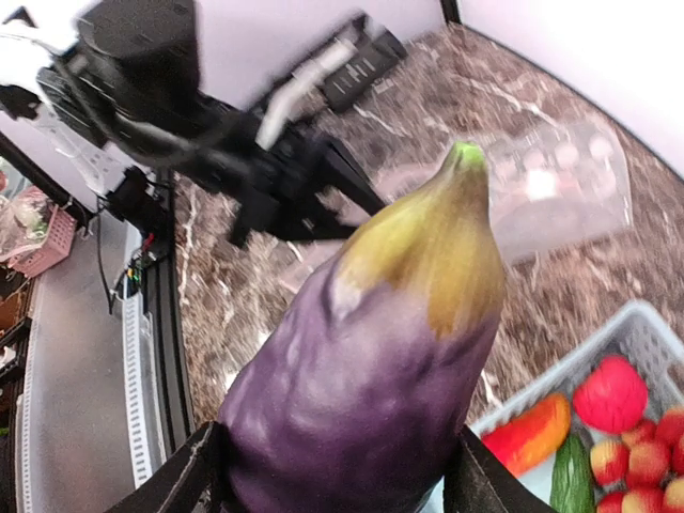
(1) please estimate depth for the spot at pixel (x=372, y=230)
Give it in millimeters. Just the number.
Solution: 75
(2) I'd like the distance from the camera to the spot at pixel (x=230, y=158). Give it in millimeters. Just the number.
Solution: 204
(3) Compare the spot at pixel (x=564, y=104) with the spot at pixel (x=516, y=381): which one is closer to the camera?
Solution: spot at pixel (x=516, y=381)
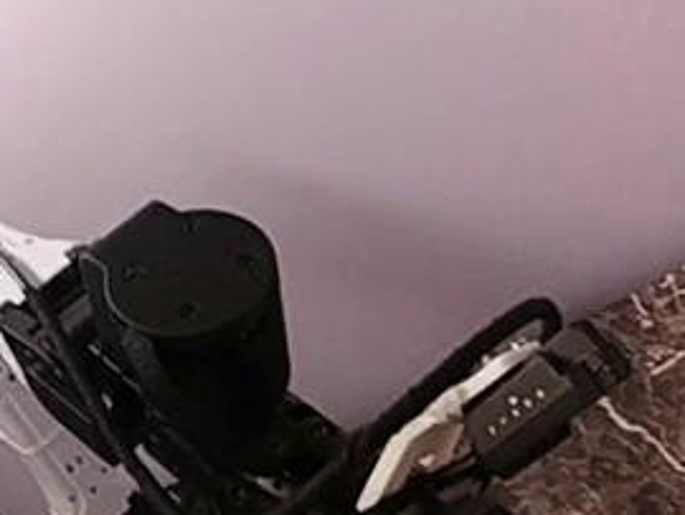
(4) please estimate depth for the spot at pixel (x=361, y=173)
Give it in millimeters. Just the number.
Solution: 837
(5) I'd like the distance from the camera to the spot at pixel (x=135, y=117). Give it in millimeters. Just the number.
Solution: 794
(6) Compare the spot at pixel (x=6, y=369) with the spot at pixel (x=247, y=176): which one is closer to the camera?
Solution: spot at pixel (x=6, y=369)
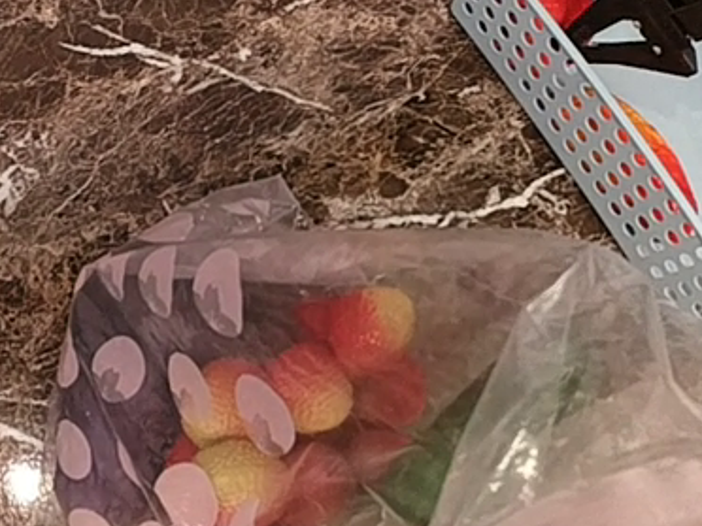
(7) please estimate depth for the spot at pixel (x=217, y=112)
Give it in millimeters. Just the number.
Solution: 353
(8) I'd like the distance from the camera to the spot at pixel (x=142, y=129). Give it in millimeters. Just the number.
Solution: 345
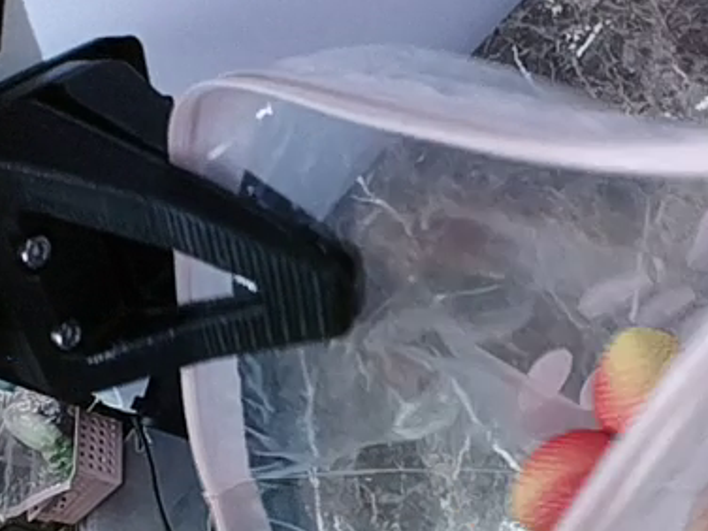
(9) please estimate depth for the spot at pixel (x=466, y=16)
Give it in millimeters. Just the number.
Solution: 665
(10) I'd like the distance from the camera to the spot at pixel (x=292, y=298). Give it in millimeters. Just the number.
Solution: 109
